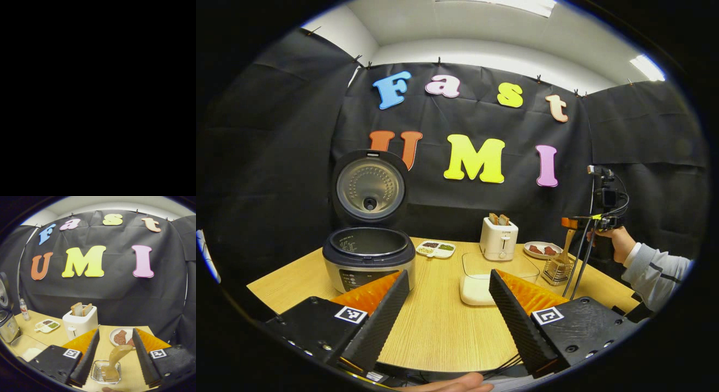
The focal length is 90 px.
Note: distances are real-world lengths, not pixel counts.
Query: Report the point-to-point distance between the spot at (x=38, y=297) and the spot at (x=178, y=298). Round it.
Result: 51 inches
Query: Less than 28 inches between the lens and the spot at (x=116, y=342)? Write 1 for yes and 0 for no.
Result: 1
Query: what depth is the spot at (x=111, y=348) at
Round it.
Result: 13 inches
Query: Depth to the spot at (x=38, y=297), please. Round it.
Result: 29 inches
Query: Is the separation between the spot at (x=123, y=252) and the camera under 10 inches? Write 1 for yes and 0 for no.
Result: 0
Query: How far off is the spot at (x=123, y=252) from the spot at (x=111, y=348)? Round it.
Result: 28 inches
